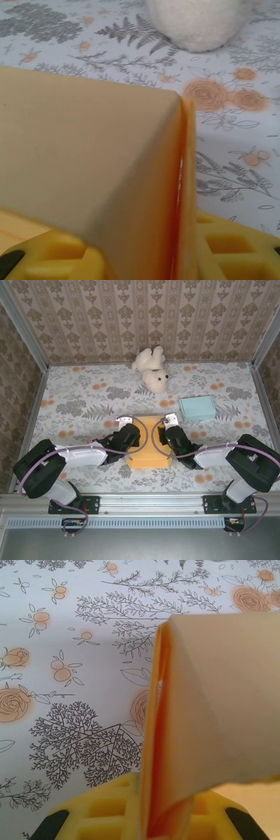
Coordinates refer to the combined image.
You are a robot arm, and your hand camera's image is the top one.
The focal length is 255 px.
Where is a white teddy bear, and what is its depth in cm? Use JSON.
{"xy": [196, 0], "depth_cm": 23.4}
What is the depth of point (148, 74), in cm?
26.7
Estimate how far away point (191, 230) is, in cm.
7.2
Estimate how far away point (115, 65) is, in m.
0.28
